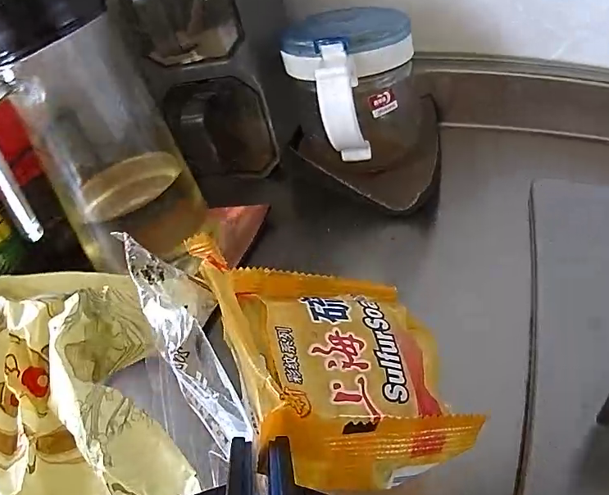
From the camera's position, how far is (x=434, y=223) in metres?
0.30

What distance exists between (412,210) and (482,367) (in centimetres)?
11.4

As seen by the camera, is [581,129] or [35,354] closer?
[35,354]

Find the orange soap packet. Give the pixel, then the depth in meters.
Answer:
(334, 383), 0.129 meters

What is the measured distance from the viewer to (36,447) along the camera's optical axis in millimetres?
122

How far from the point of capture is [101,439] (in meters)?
0.12

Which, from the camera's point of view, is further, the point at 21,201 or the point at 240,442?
the point at 21,201

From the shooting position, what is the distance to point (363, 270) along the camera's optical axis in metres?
0.28

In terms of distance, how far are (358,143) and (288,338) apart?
0.587 ft

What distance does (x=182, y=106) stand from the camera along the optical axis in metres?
0.33

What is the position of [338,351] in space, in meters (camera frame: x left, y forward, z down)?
(-0.010, 0.136, 0.028)

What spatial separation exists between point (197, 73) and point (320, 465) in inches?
10.91

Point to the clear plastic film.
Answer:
(188, 334)

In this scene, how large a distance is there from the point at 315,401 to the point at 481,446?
0.10 meters

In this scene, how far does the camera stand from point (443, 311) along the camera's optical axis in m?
0.24

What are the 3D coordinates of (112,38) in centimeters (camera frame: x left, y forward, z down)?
(8.7, 21.5, -10.3)

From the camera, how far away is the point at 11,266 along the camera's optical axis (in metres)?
0.28

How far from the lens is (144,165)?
25.0 centimetres

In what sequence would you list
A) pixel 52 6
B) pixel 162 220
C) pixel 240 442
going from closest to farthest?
pixel 240 442 → pixel 52 6 → pixel 162 220
